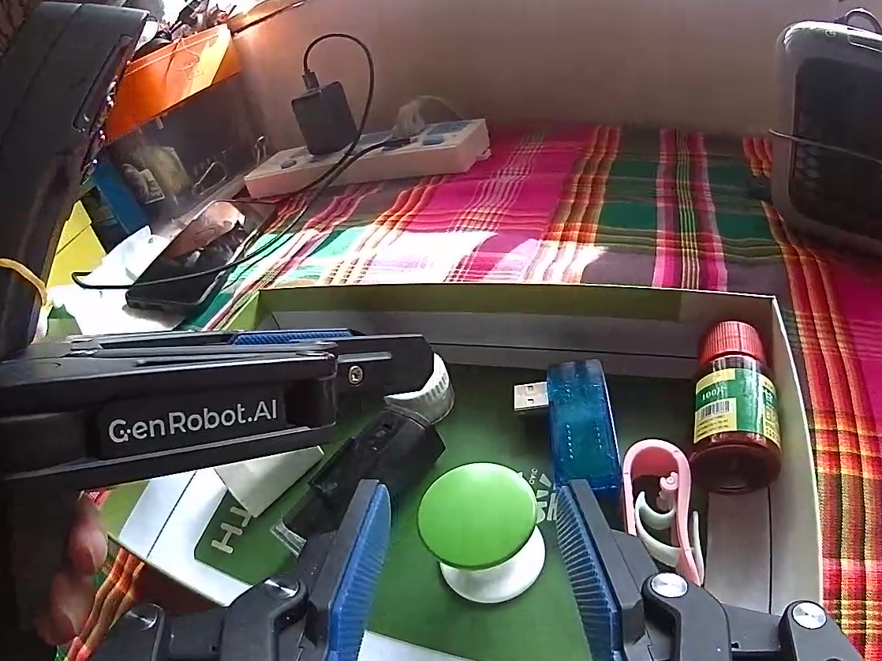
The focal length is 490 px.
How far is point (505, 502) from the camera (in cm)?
13.0
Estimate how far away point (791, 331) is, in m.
0.194
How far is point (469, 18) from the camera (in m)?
0.393
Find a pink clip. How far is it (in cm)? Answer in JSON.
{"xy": [653, 457], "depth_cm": 14.7}
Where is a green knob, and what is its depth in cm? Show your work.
Pixel: (478, 513)
Opposite edges: (417, 516), (536, 516)
Size in the image = 536 − 417 = 119 px
Real size ≈ 3.3 cm
Depth = focal length × real size / size in the image = 490 × 3.3 / 119 = 13.6 cm
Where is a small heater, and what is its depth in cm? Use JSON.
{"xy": [833, 147], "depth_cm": 19.0}
